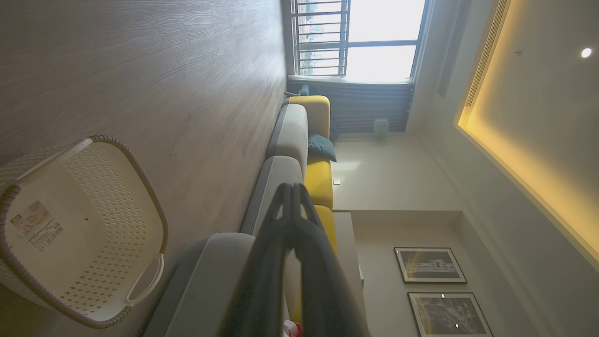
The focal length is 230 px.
viewer distance to point 336,214: 2.4 meters.
depth to point 330,79: 3.4 meters.
estimated depth of point 536,222: 1.9 meters.
